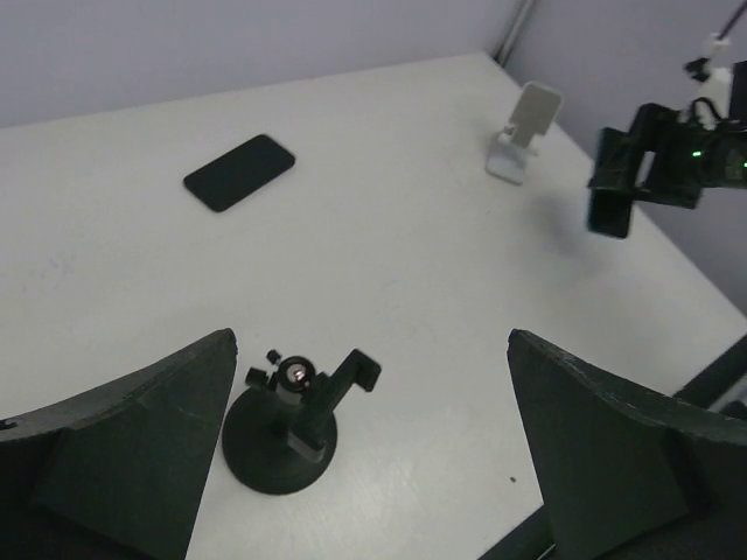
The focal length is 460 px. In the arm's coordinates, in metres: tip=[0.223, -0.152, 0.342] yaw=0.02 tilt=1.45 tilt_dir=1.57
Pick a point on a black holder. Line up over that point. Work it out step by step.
Black holder: pixel (278, 463)
Where the gripper would land: (318, 446)
Offset right in the image ~ -0.019 m
Offset up in the image ~ 0.022 m (measured in the arm's xy plane; from this camera angle, the point appears below the landing spot)
Image right, in the arm's axes = (cos(yaw), sin(yaw)) = (cos(0.02), sin(0.02)) = (1.000, 0.020)
Image up, in the arm's axes = (-sin(yaw), cos(yaw)) = (-0.020, 1.000)
Move = offset right * image right + offset up * image up = -0.019 * (1.000, 0.020) + 0.022 * (-0.020, 1.000) = (-0.019, 0.022) m
Goal = tip + move = (0.223, -0.152) + (-0.019, 0.022) = (0.204, -0.130) m
Length of the move = sqrt((-0.019)**2 + 0.022**2) = 0.029 m
Lined up before the move (within 0.02 m)? 0.029 >= 0.02, so no
